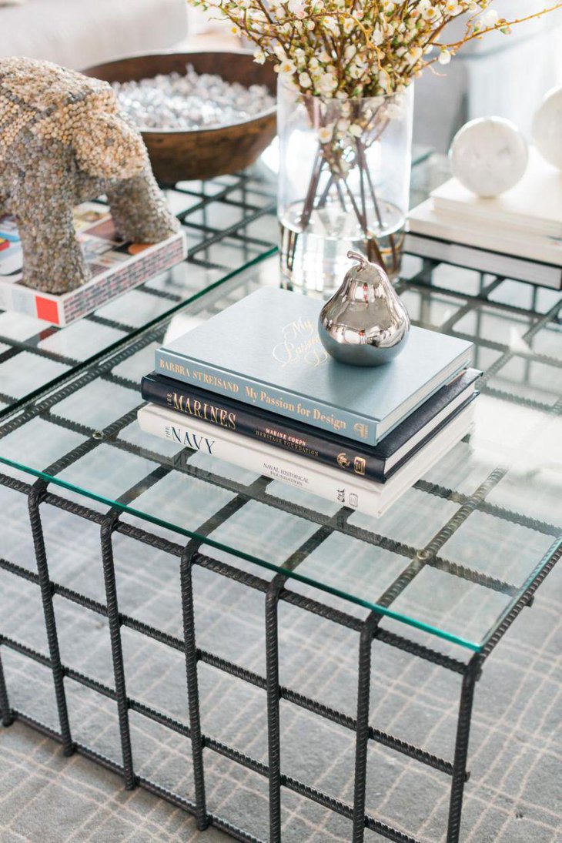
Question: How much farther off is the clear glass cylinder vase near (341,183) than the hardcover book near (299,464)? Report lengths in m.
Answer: about 0.41 m

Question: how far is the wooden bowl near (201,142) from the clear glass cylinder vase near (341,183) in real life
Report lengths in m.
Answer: about 0.28 m

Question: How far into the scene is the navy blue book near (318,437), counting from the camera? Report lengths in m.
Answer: about 1.79 m

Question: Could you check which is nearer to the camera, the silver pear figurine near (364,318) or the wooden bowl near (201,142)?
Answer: the silver pear figurine

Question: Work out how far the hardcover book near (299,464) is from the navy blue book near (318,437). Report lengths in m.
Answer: about 0.04 m

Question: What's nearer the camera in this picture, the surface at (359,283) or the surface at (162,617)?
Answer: the surface at (359,283)

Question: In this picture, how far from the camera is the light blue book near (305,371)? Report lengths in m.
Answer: about 1.85 m

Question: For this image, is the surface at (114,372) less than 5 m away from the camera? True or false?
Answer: true

